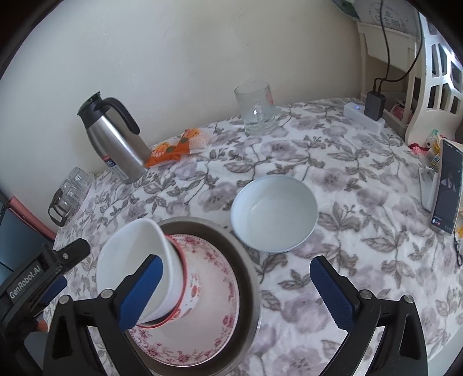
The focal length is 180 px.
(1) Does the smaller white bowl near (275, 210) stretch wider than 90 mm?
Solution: Yep
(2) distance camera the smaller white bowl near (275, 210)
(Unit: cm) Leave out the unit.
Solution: 25.1
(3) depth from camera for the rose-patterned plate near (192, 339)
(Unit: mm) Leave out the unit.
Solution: 169
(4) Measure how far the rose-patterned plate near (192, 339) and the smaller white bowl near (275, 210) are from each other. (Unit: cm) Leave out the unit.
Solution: 21.1
